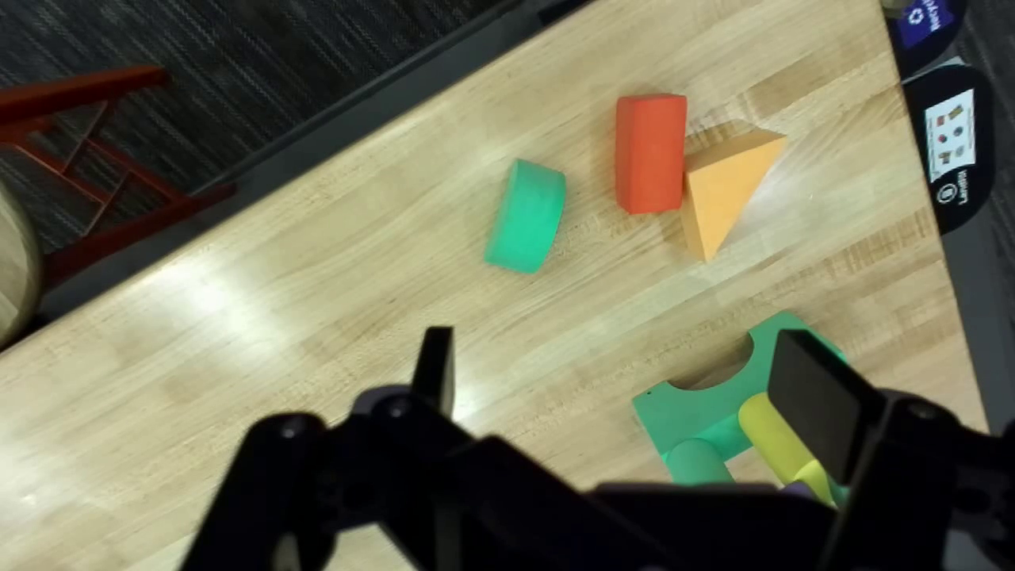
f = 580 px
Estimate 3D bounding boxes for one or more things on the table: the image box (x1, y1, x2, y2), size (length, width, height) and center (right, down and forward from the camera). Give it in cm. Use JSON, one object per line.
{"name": "red rectangular block", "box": [615, 94, 688, 214], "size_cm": [7.5, 4.1, 4.2], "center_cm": [9.5, -9.3, 40.4]}

